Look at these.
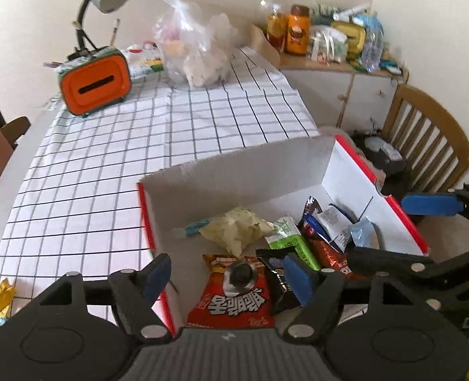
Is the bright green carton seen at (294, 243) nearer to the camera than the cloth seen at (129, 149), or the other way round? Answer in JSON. {"value": "bright green carton"}
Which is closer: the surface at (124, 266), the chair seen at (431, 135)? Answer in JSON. {"value": "surface at (124, 266)"}
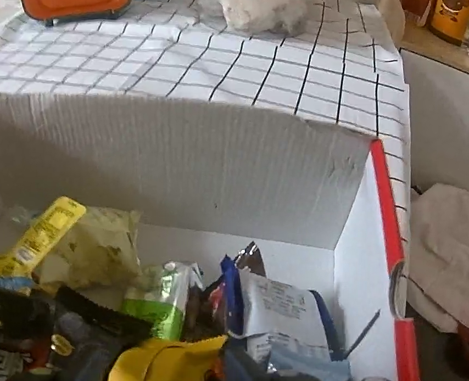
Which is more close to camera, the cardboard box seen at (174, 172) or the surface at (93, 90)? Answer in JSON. {"value": "cardboard box seen at (174, 172)"}
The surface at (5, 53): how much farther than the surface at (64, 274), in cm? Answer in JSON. {"value_cm": 31.8}
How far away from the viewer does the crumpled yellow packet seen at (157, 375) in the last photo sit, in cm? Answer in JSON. {"value_cm": 16.2}
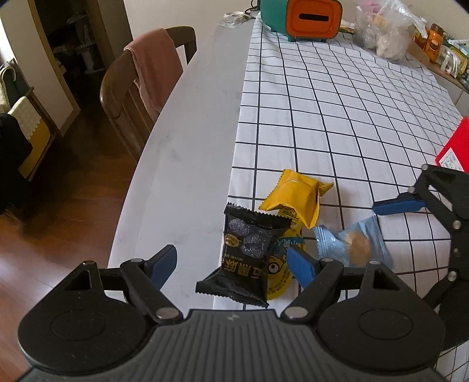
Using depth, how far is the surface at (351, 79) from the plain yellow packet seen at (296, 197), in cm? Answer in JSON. {"value_cm": 35.8}
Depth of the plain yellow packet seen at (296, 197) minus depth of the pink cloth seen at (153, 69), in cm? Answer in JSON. {"value_cm": -31.5}
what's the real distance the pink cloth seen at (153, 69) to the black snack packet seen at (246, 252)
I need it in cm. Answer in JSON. {"value_cm": 56.3}
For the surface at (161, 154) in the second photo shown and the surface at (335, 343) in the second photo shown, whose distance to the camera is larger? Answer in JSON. {"value": "surface at (161, 154) in the second photo shown"}
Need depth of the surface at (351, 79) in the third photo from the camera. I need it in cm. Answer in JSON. {"value_cm": 36.3}
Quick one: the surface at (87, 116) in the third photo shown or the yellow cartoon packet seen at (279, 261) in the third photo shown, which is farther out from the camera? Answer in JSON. {"value": "surface at (87, 116) in the third photo shown"}
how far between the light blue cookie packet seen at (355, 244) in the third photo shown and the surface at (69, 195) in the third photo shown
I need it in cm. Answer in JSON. {"value_cm": 152.9}
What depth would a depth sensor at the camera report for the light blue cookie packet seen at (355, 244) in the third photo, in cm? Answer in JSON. {"value_cm": 17.5}
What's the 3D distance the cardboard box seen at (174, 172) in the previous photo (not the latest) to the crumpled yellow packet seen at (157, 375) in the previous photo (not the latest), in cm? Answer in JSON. {"value_cm": 14.7}
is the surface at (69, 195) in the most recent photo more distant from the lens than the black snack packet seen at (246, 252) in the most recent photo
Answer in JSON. {"value": true}
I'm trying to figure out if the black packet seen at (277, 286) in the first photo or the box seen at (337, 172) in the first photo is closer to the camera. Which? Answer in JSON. {"value": "black packet"}
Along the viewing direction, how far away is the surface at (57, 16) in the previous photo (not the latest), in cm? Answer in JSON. {"value_cm": 60.9}
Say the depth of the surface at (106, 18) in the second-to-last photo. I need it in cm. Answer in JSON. {"value_cm": 63.6}
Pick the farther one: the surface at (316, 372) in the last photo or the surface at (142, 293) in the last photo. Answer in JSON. {"value": "surface at (142, 293) in the last photo"}
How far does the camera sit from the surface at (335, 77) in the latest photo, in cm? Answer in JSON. {"value_cm": 36.4}
